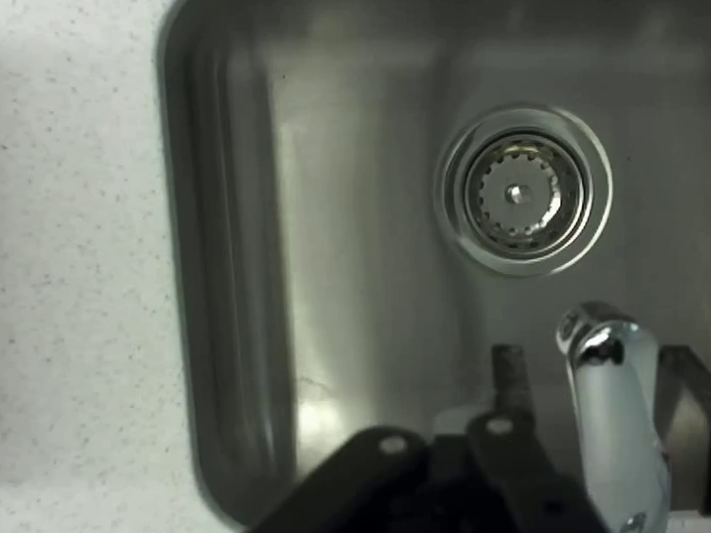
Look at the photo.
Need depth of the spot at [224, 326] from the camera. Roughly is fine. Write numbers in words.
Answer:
Four hundred sixty-four millimetres
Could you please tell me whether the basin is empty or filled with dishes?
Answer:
Empty of dishes
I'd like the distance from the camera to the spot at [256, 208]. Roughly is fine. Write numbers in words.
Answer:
Four hundred seventy-three millimetres
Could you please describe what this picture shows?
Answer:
A dark gripper reaches over a stainless steel sink with a round drain and a chrome faucet, next to a pale speckled countertop.
